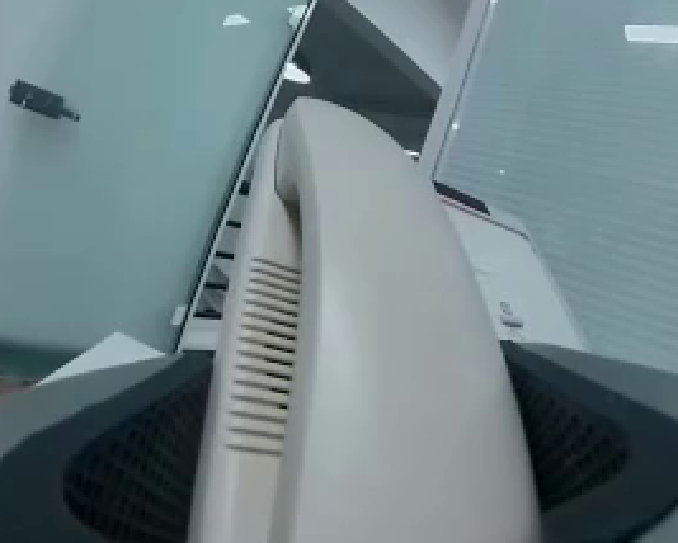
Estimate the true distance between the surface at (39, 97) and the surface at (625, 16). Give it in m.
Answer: Measured point to point, the surface at (39, 97) and the surface at (625, 16) are 1.594 m apart.
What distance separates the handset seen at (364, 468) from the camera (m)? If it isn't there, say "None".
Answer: The handset seen at (364, 468) is at a depth of 0.062 m.
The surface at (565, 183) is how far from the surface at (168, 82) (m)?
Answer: Going straight from the surface at (168, 82) to the surface at (565, 183) covers 1.289 m.
